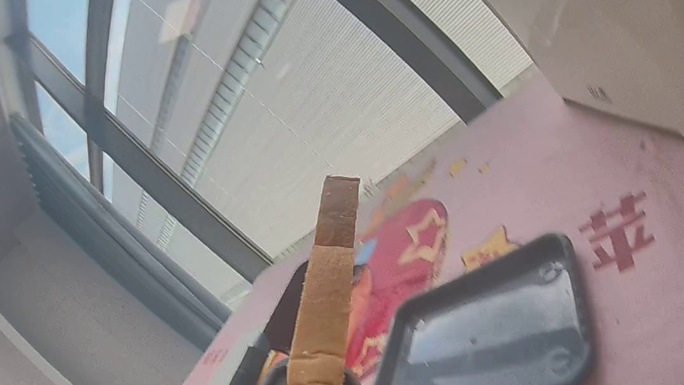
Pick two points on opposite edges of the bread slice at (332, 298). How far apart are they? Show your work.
Actual span ≈ 1.3 cm
Edge pixels: (301, 296), (350, 300)
Span in the image = √((350 − 301)² + (300 − 296)²) = 49 px
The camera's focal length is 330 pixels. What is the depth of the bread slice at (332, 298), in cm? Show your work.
Depth = focal length × actual span ÷ span in the image = 330 × 1.3 ÷ 49 = 8.8 cm
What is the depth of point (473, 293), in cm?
22.8
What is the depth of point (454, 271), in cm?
27.0
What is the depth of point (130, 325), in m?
3.151
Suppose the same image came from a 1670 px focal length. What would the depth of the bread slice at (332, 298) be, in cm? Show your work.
Depth = focal length × actual span ÷ span in the image = 1670 × 1.3 ÷ 49 = 44.3 cm
